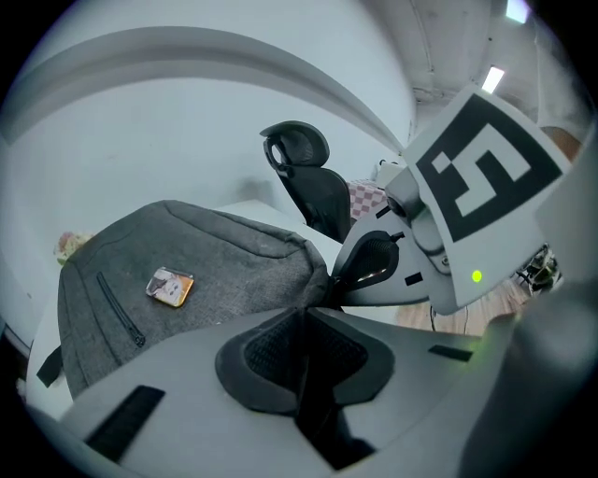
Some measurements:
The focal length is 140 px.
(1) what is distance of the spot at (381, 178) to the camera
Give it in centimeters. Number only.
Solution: 119.5
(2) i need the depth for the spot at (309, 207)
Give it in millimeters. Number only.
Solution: 745
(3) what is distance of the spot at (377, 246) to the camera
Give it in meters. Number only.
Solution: 0.124
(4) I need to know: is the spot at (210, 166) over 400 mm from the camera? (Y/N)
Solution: Y
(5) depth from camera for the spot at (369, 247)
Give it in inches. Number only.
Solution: 5.2
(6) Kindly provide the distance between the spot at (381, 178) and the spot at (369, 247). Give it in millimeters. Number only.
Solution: 1416
